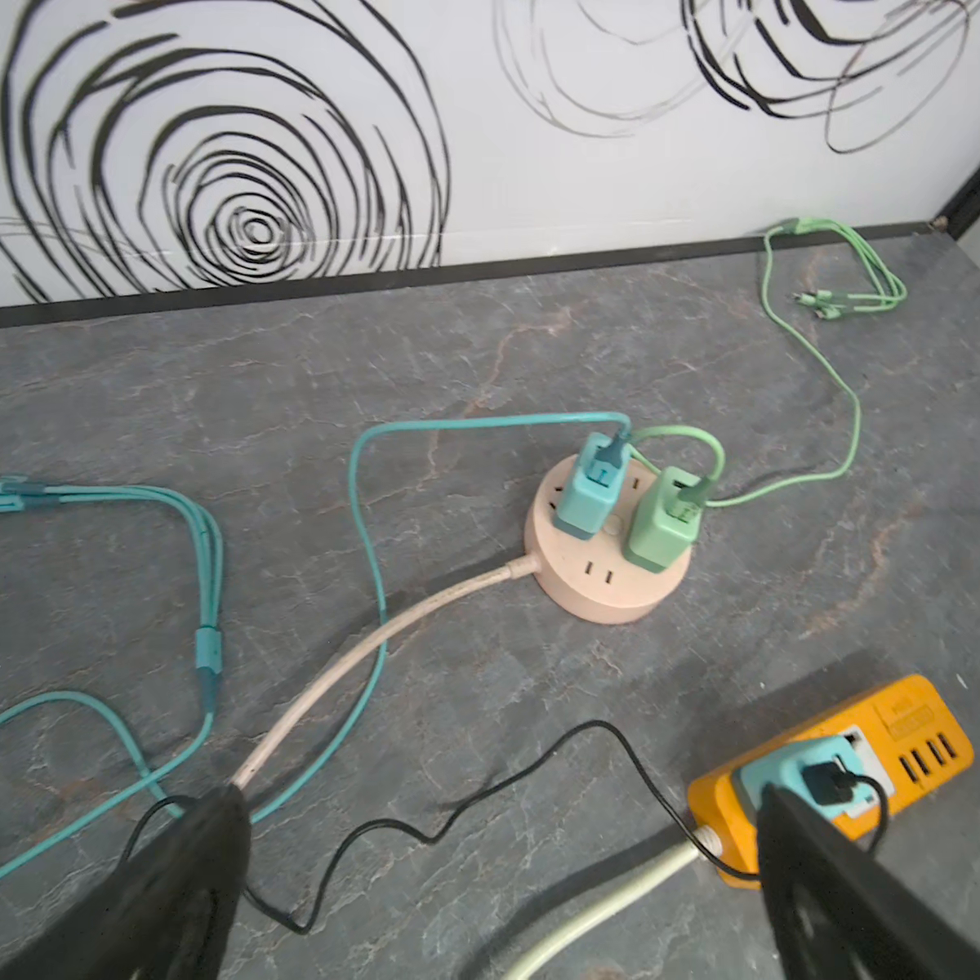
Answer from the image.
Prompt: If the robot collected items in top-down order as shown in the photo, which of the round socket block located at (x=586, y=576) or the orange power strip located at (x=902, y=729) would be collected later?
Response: the orange power strip

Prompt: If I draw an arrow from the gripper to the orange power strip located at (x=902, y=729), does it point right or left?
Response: right

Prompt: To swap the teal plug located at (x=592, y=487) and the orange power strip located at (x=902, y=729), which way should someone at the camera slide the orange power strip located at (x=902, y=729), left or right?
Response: left

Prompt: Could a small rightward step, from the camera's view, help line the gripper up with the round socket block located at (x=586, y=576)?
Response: yes

